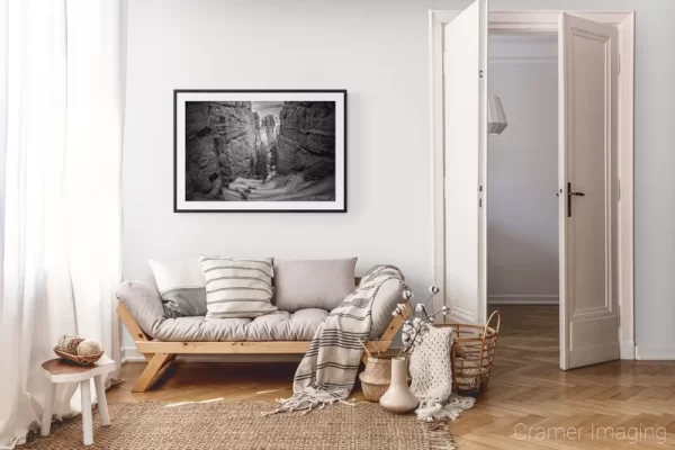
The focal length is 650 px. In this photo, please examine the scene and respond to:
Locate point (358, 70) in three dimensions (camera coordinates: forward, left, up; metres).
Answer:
(4.64, -0.15, 1.10)

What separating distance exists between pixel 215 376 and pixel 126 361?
2.55 ft

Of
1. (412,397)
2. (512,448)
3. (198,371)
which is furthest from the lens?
(198,371)

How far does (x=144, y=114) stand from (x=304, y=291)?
1.72 m

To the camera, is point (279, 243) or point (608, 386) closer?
point (608, 386)

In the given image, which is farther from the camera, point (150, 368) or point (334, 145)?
point (334, 145)

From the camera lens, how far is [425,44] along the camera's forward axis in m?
4.64

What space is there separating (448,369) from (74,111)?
7.95 ft

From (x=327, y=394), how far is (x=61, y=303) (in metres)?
1.46

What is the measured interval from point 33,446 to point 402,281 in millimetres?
2146

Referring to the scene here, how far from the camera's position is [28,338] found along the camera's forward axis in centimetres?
297

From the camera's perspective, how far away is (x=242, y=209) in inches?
182

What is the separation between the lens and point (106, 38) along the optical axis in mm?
3816

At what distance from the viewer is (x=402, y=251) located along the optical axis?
4645 mm

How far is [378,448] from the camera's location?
280 cm

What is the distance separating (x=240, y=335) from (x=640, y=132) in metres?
3.14

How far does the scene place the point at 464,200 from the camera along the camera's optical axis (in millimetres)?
4262

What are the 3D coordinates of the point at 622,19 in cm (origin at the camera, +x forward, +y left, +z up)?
(465, -203, 146)

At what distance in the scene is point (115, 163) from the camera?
3.89 meters

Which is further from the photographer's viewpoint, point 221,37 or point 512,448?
point 221,37

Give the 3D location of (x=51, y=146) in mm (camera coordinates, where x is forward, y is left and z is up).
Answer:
(3199, 1403, 383)

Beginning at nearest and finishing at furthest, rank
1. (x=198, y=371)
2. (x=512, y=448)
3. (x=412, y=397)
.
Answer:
(x=512, y=448)
(x=412, y=397)
(x=198, y=371)

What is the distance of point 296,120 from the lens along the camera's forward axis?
4613 millimetres
